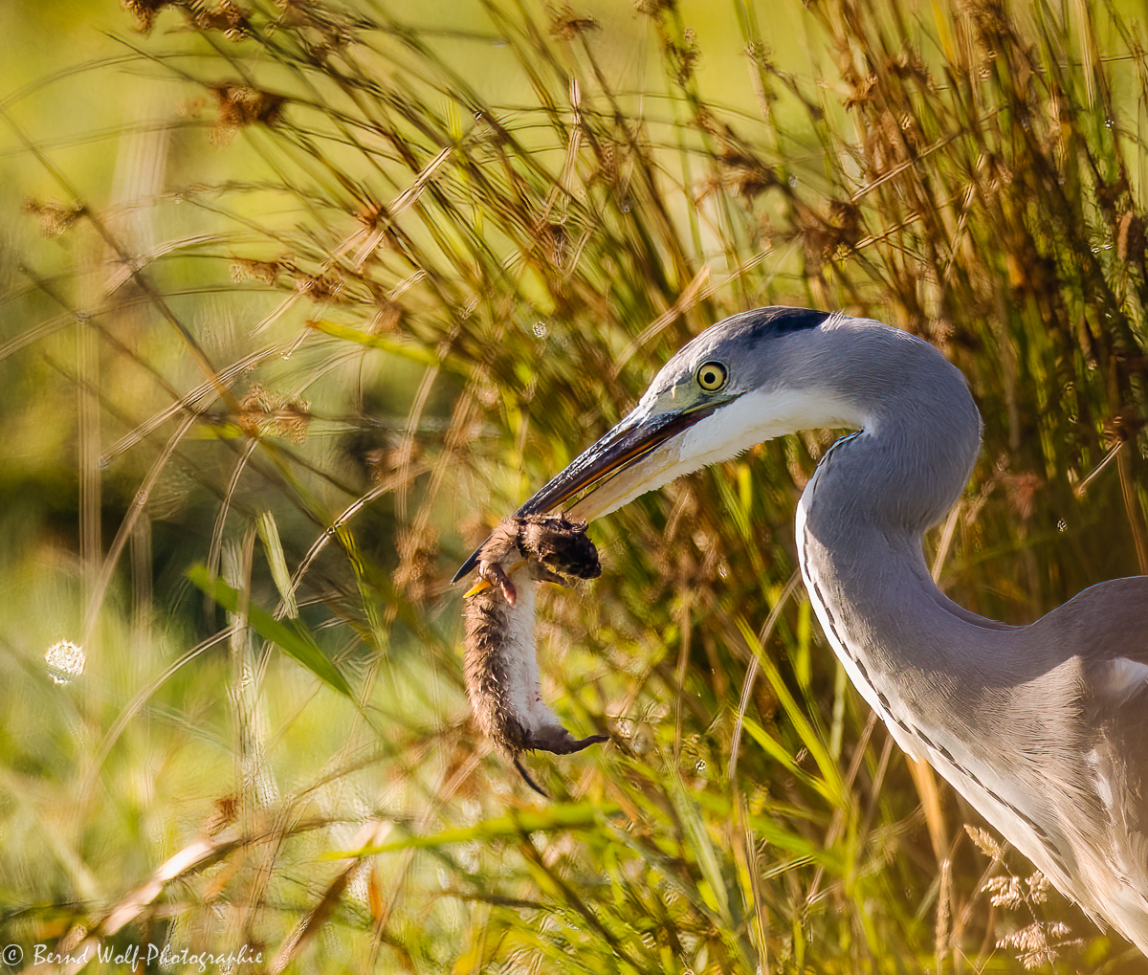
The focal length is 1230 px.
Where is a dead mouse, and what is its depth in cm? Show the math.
Location: (515, 631)
Endpoints: (526, 781), (530, 515)
Size in pixels = √((530 − 526)² + (781 − 515)²) = 266 px
Physical size ≈ 11.3 cm
Depth = focal length × physical size / size in pixels = 1230 × 11.3 / 266 = 52.3 cm
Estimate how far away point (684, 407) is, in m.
0.58
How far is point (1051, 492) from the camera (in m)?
0.71
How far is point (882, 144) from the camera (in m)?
0.69
